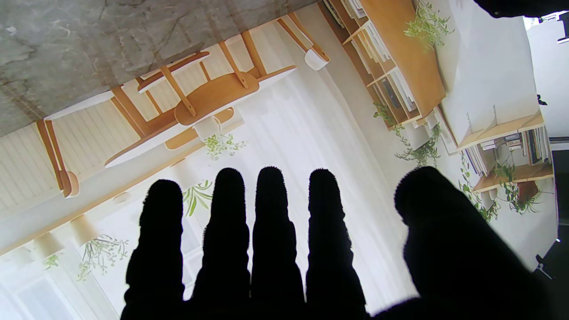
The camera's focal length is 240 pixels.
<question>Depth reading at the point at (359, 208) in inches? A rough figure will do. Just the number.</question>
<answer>21</answer>
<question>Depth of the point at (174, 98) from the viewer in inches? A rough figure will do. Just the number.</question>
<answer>19</answer>
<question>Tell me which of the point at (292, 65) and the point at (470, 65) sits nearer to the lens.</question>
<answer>point at (292, 65)</answer>
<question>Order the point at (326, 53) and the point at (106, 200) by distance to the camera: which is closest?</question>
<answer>point at (106, 200)</answer>
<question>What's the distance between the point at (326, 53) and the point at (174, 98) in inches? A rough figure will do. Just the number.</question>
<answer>13</answer>
